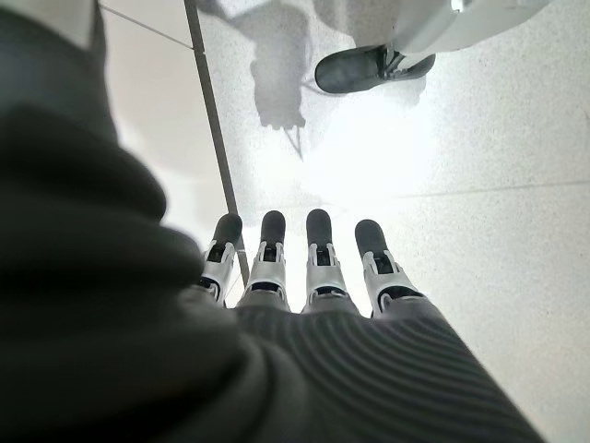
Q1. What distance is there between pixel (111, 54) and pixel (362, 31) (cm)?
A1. Roughly 36.9 centimeters.

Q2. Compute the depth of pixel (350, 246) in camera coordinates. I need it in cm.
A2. Roughly 54.6 centimeters.

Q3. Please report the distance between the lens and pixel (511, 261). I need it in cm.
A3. Roughly 48.6 centimeters.

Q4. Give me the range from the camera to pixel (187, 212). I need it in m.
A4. Roughly 0.358 meters.

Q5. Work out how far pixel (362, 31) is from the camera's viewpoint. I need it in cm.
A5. Roughly 42.6 centimeters.

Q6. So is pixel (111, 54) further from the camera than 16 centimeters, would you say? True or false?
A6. True.

